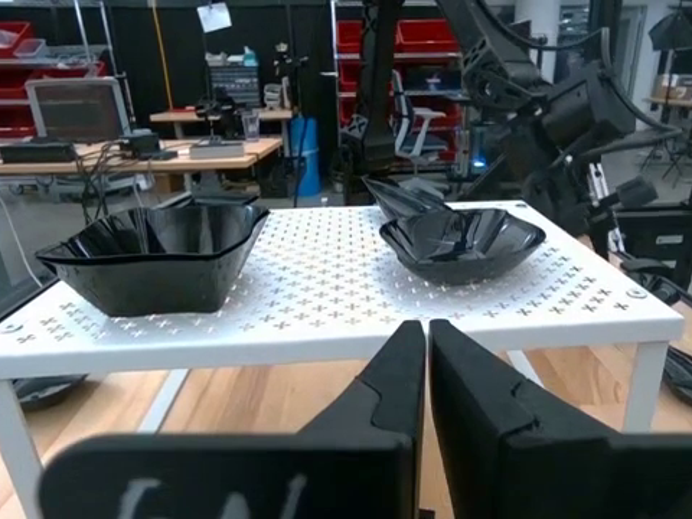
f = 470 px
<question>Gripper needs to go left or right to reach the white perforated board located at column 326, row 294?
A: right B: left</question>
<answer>B</answer>
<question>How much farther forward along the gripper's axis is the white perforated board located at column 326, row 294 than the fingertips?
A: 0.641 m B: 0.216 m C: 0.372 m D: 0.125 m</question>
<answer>D</answer>
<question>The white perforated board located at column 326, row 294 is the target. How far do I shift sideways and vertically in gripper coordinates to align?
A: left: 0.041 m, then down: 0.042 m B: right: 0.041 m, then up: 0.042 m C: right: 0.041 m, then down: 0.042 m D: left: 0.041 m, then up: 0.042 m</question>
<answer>A</answer>
